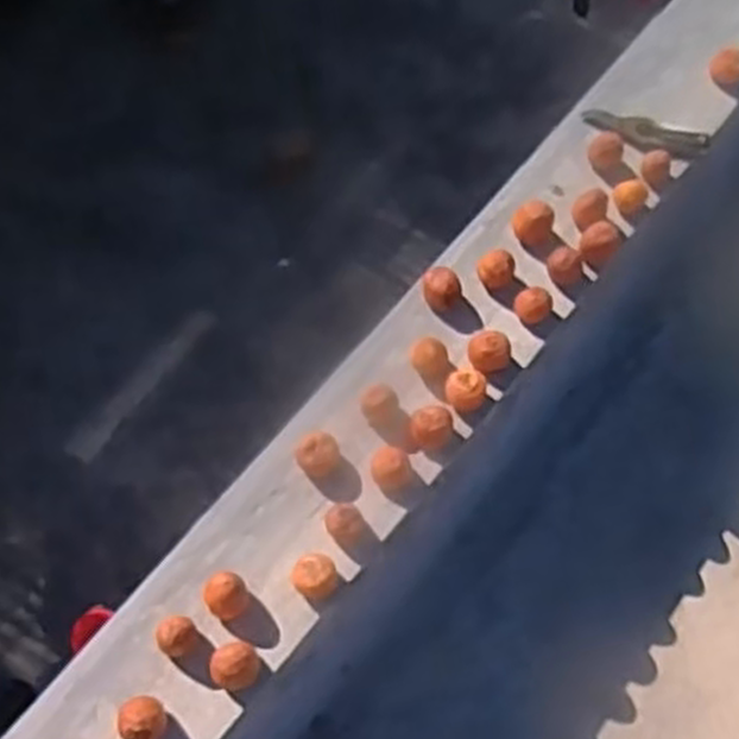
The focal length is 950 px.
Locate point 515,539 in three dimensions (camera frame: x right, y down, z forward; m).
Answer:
(0.233, 0.274, 1.496)

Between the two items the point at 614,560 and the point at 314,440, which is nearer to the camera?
the point at 314,440

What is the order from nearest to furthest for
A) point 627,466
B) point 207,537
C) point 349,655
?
point 207,537
point 349,655
point 627,466

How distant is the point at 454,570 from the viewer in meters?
1.450

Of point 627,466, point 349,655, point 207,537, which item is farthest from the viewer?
point 627,466

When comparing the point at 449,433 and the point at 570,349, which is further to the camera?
the point at 570,349

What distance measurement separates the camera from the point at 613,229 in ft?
4.422

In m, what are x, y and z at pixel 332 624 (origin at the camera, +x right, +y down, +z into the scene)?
(-0.056, 0.381, 1.388)

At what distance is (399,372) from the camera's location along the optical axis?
127.9 centimetres

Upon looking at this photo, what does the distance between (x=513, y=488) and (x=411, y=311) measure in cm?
39.1

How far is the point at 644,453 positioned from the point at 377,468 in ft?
2.054

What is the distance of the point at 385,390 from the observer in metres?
1.212

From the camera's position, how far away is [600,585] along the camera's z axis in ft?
4.893

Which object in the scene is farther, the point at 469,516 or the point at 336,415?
the point at 469,516

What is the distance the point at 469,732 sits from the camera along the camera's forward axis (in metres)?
1.385

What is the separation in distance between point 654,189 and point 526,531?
22.18 inches

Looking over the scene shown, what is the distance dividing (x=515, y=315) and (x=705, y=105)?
0.510 metres

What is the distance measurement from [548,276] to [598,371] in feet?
1.114

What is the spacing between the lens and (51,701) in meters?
1.064

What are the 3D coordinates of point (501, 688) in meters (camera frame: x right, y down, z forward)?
(0.203, 0.490, 1.410)

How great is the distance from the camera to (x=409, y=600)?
56.11 inches

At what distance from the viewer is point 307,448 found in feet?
3.918

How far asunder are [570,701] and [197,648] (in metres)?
0.625
